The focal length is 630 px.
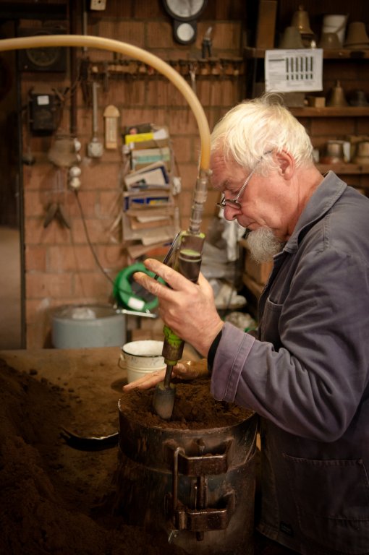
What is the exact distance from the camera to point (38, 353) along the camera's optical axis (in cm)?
274

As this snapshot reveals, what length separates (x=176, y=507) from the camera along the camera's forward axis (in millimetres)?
1415

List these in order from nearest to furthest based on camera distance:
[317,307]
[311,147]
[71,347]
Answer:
[317,307]
[311,147]
[71,347]

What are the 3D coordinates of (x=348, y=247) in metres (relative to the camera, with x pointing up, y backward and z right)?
(0.06, -1.36, 0.35)

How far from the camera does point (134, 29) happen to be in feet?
13.6

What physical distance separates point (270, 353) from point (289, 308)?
119 mm

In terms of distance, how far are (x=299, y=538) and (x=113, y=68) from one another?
10.9ft

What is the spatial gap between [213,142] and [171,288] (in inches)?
18.4

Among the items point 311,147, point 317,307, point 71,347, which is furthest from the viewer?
point 71,347

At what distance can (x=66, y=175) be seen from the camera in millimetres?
4270

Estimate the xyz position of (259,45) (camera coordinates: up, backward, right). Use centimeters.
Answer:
(148, -403, 48)

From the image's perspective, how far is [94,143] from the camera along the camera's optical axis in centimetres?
421

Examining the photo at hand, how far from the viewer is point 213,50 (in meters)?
4.24

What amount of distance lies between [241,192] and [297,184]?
15 centimetres

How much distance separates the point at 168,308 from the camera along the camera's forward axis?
142cm

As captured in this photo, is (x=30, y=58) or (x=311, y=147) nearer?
(x=311, y=147)

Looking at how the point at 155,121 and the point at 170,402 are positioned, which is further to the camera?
the point at 155,121

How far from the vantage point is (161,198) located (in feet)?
14.2

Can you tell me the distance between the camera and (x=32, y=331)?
444 cm

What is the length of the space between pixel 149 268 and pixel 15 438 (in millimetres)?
609

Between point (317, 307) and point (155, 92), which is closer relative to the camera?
point (317, 307)

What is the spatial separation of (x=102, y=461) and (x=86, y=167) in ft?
9.00

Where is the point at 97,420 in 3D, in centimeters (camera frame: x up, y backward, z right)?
(-49, -215, -30)
